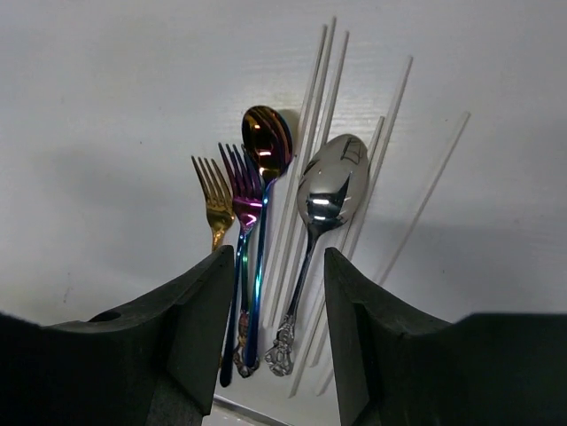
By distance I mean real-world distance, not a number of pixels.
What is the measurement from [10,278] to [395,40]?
49.8 cm

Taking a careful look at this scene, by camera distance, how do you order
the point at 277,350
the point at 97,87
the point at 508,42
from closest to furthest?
the point at 508,42 → the point at 277,350 → the point at 97,87

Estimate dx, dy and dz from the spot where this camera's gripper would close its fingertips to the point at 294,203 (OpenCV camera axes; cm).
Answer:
(0.8, -2.4, 11.1)

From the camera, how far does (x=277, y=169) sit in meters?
0.250

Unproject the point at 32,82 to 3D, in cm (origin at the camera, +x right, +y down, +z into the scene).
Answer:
(-26.2, -12.9, 34.8)

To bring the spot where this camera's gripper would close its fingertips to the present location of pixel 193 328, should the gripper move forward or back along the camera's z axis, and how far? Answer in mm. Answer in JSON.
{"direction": "back", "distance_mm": 60}

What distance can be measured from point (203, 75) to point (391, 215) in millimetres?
178

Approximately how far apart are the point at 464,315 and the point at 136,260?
28.5cm

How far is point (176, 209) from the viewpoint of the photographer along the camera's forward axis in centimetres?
30.4

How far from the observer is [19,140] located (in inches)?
14.59

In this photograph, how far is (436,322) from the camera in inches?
2.83

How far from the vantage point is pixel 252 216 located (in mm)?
269

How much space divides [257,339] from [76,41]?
0.313m

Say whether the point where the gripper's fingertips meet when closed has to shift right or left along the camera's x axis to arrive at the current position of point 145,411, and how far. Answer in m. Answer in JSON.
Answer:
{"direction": "left", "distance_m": 0.023}

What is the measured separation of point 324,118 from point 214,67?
98 mm

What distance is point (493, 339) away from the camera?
0.032 metres

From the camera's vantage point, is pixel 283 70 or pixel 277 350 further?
pixel 277 350

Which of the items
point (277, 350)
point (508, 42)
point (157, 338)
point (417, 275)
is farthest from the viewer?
point (277, 350)

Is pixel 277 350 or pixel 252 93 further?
pixel 277 350

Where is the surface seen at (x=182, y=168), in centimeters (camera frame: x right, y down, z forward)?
(-9.2, -3.6, 29.4)

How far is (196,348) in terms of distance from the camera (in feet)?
0.302

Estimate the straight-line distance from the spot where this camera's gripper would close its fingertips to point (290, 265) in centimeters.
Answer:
12.3

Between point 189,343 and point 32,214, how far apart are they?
0.400 metres

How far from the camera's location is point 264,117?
229mm

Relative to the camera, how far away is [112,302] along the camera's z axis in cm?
35.8

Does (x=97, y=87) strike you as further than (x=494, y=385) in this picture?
Yes

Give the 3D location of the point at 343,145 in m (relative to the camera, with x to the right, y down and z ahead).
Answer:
(0.035, -0.044, 0.237)
